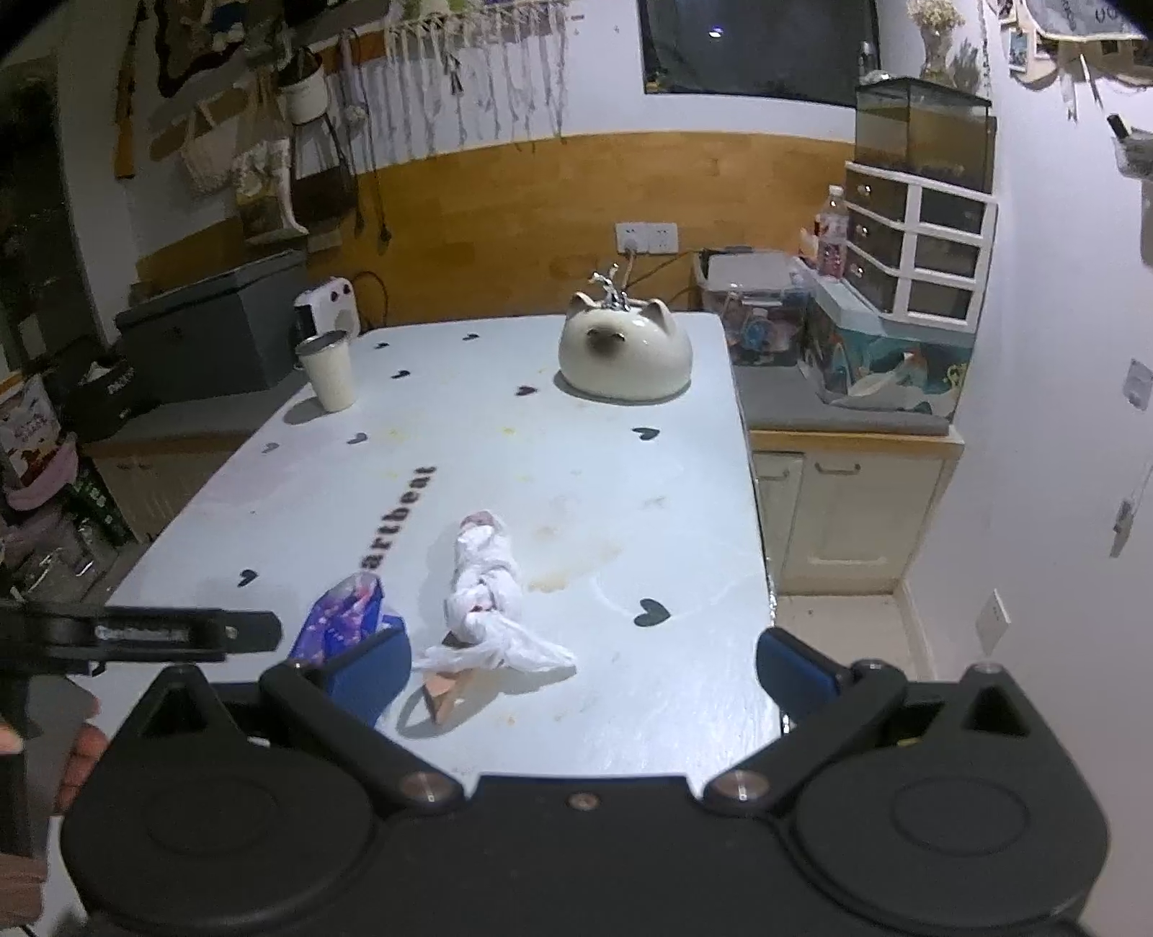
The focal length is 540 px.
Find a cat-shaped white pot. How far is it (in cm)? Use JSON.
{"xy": [625, 354], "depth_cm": 62.6}
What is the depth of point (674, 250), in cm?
138.6
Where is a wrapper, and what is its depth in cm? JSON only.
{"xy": [344, 621], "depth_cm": 34.2}
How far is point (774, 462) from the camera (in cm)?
107.0
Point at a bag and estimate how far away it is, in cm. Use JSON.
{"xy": [488, 592], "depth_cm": 36.3}
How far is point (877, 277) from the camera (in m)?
0.90
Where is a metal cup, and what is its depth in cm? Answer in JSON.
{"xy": [329, 372], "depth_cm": 69.1}
